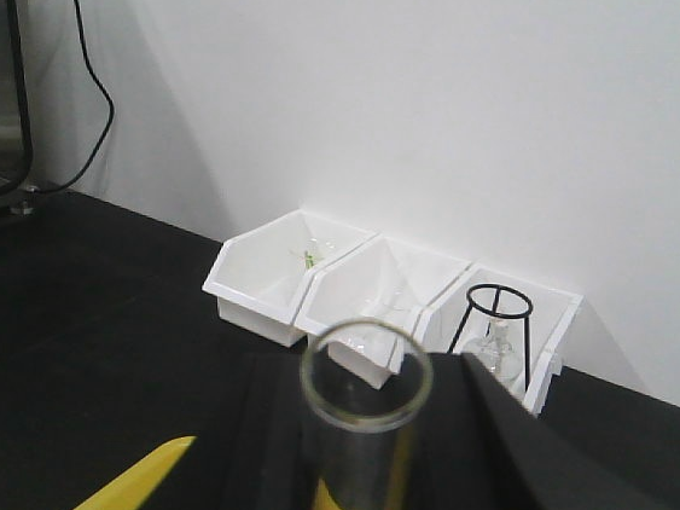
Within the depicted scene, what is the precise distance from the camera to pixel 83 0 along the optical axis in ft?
3.65

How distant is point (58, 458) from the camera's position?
0.62 metres

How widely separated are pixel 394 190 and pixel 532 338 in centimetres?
30.0

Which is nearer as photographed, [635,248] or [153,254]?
[635,248]

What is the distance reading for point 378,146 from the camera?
2.940 ft

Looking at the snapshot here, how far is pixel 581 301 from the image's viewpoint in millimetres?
804

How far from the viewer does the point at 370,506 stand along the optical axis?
3.63 inches

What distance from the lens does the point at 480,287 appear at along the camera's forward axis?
771mm

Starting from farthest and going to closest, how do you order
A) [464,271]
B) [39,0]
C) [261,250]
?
1. [39,0]
2. [261,250]
3. [464,271]

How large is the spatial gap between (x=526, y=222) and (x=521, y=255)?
1.93 inches

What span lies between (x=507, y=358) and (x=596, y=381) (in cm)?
16.7

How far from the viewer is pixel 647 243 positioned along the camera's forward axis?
74.3cm

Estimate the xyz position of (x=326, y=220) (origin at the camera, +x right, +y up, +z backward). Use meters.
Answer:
(-0.022, 0.057, -0.981)

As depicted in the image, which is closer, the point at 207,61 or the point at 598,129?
the point at 598,129

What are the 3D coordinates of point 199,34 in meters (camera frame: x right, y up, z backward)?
(-0.234, 0.369, -0.999)

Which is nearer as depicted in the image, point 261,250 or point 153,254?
point 261,250

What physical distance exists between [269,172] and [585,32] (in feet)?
1.75

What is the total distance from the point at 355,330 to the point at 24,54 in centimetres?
115.6

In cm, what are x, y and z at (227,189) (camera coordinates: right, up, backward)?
(-20.3, 11.9, -108.3)

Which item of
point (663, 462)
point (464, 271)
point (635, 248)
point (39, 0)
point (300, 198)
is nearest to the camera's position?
point (663, 462)

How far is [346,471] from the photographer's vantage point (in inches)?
3.54

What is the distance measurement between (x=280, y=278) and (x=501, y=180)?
38.4cm

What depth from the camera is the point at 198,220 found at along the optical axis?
114.7 cm
